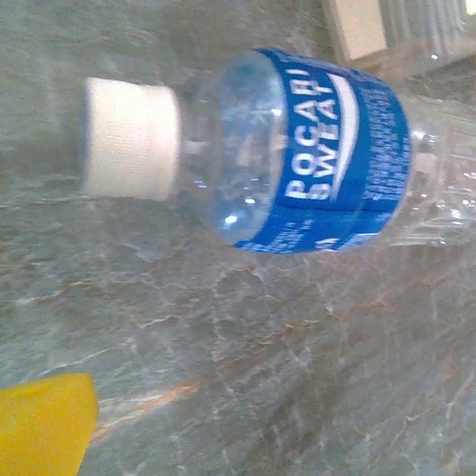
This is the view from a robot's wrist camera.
Suppose the Pocari Sweat bottle at pixel <299, 154> gets packed so it sits right over the white cap at pixel <130, 154>. In the photo, does the Pocari Sweat bottle at pixel <299, 154> move left or right?
Left
If you packed items into a bag while scanning the picture left to right, would the Pocari Sweat bottle at pixel <299, 154> go in after the white cap at pixel <130, 154>?
Yes
